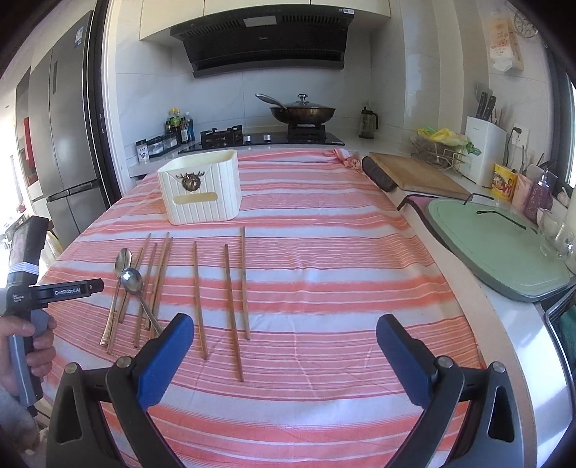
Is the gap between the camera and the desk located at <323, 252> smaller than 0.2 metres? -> nope
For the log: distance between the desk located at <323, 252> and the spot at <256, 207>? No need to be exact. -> 20 centimetres
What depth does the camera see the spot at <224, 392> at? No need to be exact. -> 17 centimetres
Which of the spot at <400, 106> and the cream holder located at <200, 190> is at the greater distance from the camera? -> the spot at <400, 106>
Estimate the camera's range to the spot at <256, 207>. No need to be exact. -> 48 centimetres
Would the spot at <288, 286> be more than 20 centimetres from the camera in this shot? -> yep
